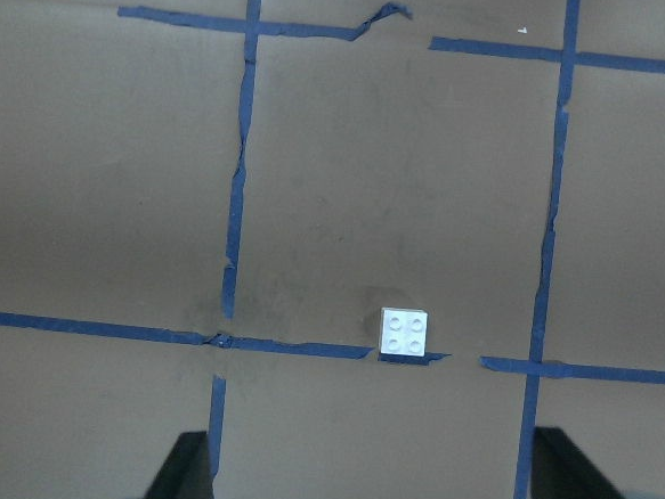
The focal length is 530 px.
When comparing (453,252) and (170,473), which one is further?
(453,252)

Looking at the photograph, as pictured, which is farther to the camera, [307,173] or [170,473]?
[307,173]

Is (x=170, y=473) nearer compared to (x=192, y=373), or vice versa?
(x=170, y=473)

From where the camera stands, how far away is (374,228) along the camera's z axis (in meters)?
0.406

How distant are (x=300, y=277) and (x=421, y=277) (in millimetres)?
93

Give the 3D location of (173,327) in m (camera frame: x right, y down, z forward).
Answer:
(-0.122, 0.060, 0.407)

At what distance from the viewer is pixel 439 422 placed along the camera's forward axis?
410 millimetres

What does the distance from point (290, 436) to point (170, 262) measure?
16.3 cm

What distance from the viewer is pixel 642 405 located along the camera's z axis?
0.411 meters

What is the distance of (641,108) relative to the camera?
40.4 cm

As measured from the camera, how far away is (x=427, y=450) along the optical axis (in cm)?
41.1

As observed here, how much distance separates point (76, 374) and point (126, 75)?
0.232 m

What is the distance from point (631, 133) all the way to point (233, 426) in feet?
1.242

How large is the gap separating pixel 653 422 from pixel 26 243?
503mm

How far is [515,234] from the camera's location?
1.333 ft

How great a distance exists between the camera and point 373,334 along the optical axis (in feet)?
1.339

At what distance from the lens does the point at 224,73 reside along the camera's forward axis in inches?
15.82

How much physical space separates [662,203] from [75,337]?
0.461 metres

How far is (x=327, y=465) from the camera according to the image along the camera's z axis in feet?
1.347

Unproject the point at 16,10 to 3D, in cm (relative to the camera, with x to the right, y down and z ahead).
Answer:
(-24.0, -18.2, 40.0)

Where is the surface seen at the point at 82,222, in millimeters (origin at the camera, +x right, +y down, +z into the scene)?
(-191, -21, 405)
